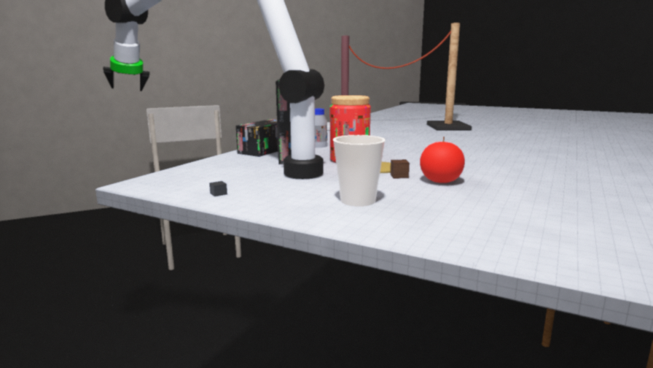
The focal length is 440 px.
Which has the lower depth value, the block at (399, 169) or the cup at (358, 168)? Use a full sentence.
The block at (399, 169) and the cup at (358, 168) differ in depth, and the closer of them is the cup.
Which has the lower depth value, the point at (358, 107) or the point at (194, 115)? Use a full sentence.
The point at (358, 107) and the point at (194, 115) differ in depth, and the closer of them is the point at (358, 107).
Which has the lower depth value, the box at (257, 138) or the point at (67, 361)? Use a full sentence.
The box at (257, 138) and the point at (67, 361) differ in depth, and the closer of them is the box at (257, 138).
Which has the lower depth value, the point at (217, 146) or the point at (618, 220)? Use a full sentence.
The point at (217, 146) and the point at (618, 220) differ in depth, and the closer of them is the point at (618, 220).
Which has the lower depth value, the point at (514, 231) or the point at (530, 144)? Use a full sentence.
The point at (514, 231) and the point at (530, 144) differ in depth, and the closer of them is the point at (514, 231).
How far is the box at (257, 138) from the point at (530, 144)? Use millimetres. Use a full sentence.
The box at (257, 138) and the point at (530, 144) are 711 mm apart.
